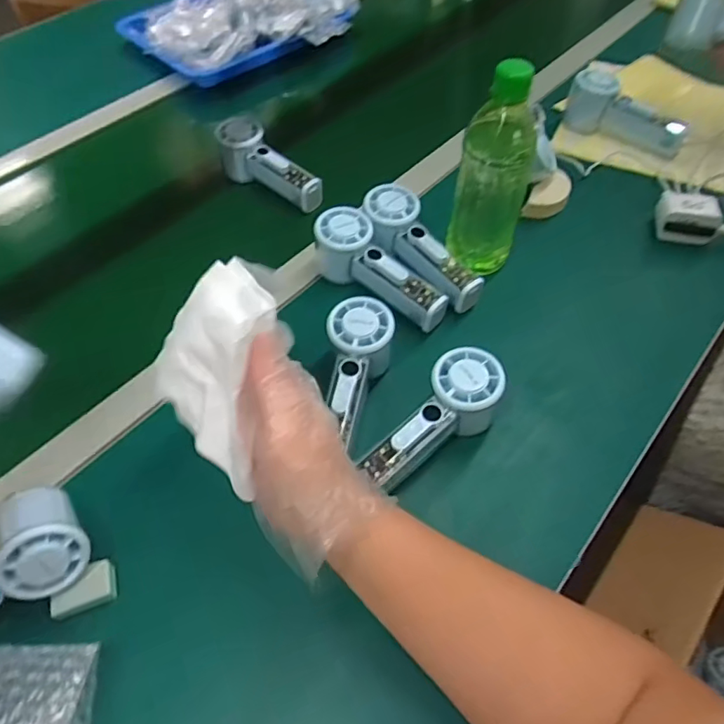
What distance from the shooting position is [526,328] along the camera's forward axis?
0.969 m

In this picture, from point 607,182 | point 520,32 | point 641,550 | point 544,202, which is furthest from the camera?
point 520,32

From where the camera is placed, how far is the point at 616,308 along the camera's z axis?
777 mm

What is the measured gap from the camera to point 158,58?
843 millimetres

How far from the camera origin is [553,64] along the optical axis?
2.829 feet

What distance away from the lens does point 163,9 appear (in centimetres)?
88.9

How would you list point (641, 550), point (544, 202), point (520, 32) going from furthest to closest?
point (520, 32)
point (641, 550)
point (544, 202)

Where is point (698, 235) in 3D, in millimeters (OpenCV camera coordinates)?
(368, -138, 613)

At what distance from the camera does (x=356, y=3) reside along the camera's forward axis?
36.01 inches

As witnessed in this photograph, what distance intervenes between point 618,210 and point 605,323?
0.568 feet

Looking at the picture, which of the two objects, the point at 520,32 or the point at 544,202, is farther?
the point at 520,32

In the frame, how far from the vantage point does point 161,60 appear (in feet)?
2.762

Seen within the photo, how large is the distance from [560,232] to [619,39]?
12.73 inches

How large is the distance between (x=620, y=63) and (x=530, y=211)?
1.315ft

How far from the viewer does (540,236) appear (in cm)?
86.2

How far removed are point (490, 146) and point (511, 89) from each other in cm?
4.7

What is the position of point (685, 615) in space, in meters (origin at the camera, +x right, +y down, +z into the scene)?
(0.456, 0.357, 0.789)

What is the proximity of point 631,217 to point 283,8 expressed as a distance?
63.3 centimetres

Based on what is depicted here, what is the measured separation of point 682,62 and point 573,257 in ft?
0.953

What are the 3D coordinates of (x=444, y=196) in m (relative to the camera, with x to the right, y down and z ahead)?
(0.100, -0.201, 0.680)

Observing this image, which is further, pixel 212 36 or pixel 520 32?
pixel 520 32

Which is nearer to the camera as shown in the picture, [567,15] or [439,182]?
[439,182]

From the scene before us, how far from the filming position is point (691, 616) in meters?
0.783
